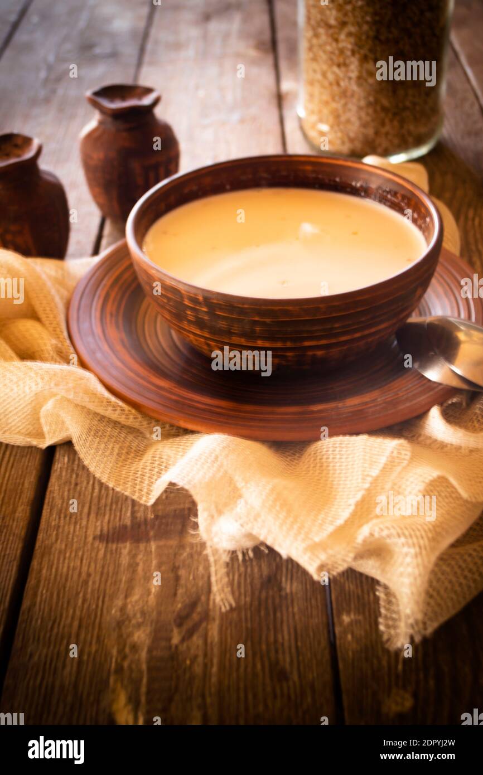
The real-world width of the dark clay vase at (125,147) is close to 64 millimetres.
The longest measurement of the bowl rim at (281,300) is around 160 millimetres.
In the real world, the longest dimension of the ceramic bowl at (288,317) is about 149 millimetres.
